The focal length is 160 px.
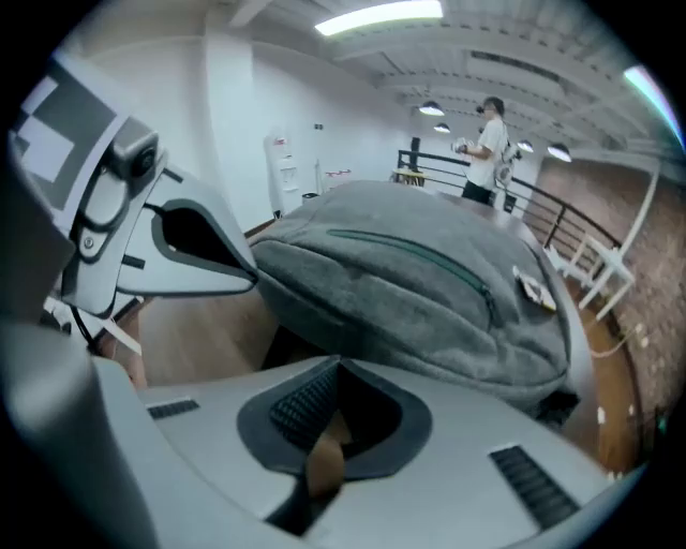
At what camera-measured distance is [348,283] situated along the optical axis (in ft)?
0.410

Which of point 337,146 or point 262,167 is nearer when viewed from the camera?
point 262,167

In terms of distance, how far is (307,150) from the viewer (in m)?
2.235

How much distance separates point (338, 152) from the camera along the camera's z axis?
105.03 inches

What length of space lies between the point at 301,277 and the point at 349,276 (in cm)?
4.1

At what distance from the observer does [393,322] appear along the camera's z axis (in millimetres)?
106

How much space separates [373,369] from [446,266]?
0.321ft

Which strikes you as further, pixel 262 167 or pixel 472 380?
pixel 262 167

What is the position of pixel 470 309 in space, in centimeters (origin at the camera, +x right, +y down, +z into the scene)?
(9.7, 2.9, 10.5)

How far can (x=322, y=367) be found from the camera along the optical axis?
8.8 cm

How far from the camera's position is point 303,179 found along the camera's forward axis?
2.391 metres

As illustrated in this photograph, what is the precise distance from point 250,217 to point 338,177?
184.0cm

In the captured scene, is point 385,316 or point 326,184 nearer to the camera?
point 385,316

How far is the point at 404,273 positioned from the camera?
0.117m

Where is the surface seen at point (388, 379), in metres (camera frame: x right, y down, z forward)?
(0.023, 0.054, 0.072)

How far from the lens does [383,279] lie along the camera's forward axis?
120 mm

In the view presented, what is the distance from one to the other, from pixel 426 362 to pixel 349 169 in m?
3.619
